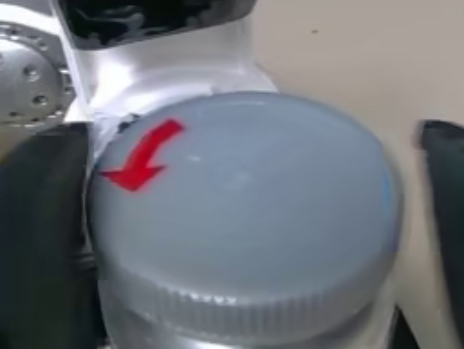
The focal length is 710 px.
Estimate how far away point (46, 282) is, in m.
0.088
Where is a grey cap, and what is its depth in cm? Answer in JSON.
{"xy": [248, 207], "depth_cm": 11.2}
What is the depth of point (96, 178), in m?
0.120
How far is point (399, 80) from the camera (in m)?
0.457
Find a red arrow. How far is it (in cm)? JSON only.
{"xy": [139, 170], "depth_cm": 12.0}
